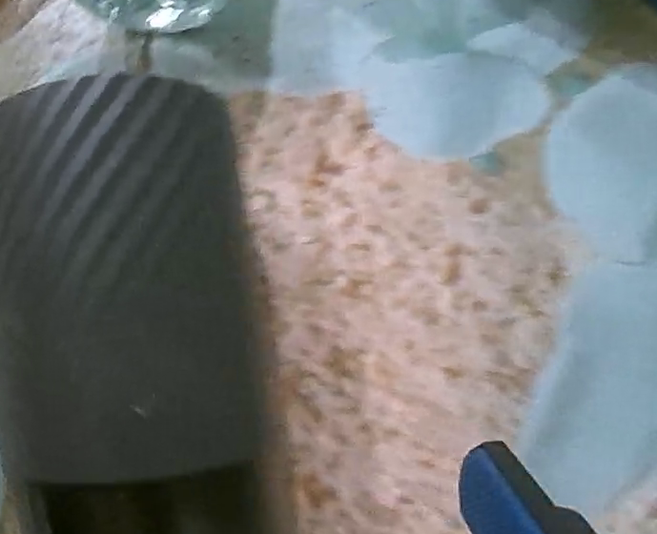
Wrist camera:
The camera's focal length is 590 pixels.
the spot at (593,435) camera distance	18.0 centimetres.
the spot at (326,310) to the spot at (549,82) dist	11.9 centimetres.
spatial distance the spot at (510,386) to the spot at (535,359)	1.2 centimetres.
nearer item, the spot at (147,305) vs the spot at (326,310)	The spot at (147,305).
